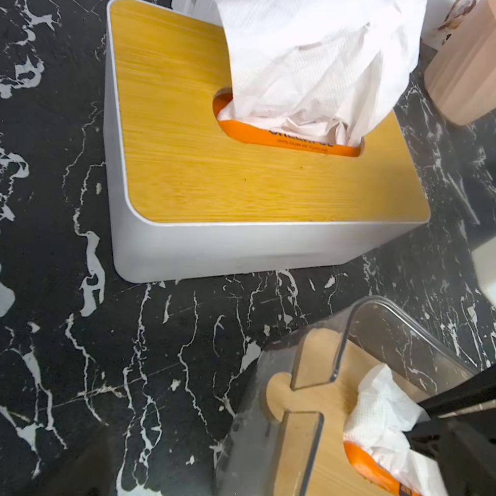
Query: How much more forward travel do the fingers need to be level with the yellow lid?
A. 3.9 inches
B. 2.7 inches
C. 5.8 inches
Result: A. 3.9 inches
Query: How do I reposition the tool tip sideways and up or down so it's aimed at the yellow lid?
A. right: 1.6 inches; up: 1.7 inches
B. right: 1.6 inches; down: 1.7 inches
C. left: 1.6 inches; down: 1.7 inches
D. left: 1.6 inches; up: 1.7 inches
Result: D. left: 1.6 inches; up: 1.7 inches
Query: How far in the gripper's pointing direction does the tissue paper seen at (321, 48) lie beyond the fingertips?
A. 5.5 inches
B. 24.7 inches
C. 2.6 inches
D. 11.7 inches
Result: A. 5.5 inches
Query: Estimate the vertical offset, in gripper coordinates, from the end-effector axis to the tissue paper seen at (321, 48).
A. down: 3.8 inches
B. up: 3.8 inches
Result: B. up: 3.8 inches
